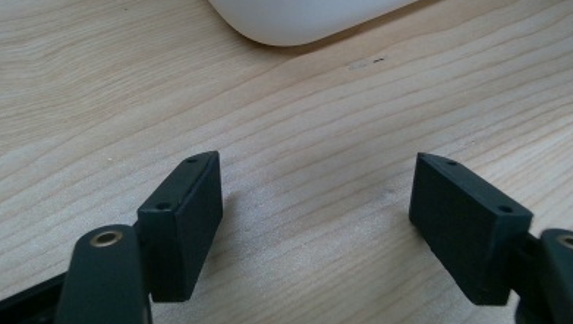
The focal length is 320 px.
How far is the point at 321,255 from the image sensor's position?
3.98 inches

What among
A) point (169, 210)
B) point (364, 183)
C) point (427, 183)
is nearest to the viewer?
point (169, 210)

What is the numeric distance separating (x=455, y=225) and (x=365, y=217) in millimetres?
37

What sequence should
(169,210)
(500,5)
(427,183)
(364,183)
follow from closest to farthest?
1. (169,210)
2. (427,183)
3. (364,183)
4. (500,5)

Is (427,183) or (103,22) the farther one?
(103,22)

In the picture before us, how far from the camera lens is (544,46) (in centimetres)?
14.7

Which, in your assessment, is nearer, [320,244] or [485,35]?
[320,244]

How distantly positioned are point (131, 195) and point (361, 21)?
119 millimetres

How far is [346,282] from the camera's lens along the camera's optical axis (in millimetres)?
97

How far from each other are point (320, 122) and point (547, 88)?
0.10 m

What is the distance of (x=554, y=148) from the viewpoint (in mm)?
119

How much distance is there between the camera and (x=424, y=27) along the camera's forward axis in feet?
0.50

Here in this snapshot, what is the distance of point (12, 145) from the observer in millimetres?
119

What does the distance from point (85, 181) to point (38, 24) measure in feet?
0.32

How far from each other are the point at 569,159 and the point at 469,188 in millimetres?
82

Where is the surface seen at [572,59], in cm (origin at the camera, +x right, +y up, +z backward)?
(12.9, 4.6, -14.2)

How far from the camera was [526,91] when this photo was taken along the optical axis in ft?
0.44

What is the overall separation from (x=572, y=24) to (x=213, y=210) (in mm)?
191

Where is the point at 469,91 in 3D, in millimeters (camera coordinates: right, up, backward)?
(77, 30, -133)

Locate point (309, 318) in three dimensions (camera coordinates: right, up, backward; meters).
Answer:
(0.007, -0.045, -0.093)

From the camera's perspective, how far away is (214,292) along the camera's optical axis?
0.10m

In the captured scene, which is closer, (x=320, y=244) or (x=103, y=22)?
(x=320, y=244)

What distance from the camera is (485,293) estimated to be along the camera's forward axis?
0.06 m
